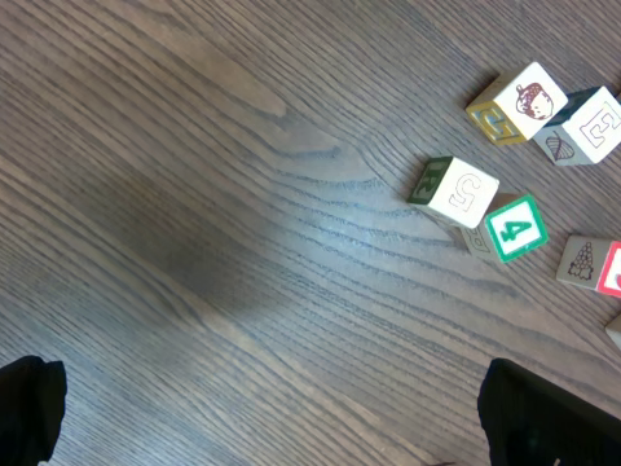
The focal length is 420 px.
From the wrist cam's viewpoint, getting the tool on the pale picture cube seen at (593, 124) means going up.
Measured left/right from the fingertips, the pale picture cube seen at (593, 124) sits 18.3 centimetres to the right.
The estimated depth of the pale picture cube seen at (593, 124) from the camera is 22.5 centimetres.
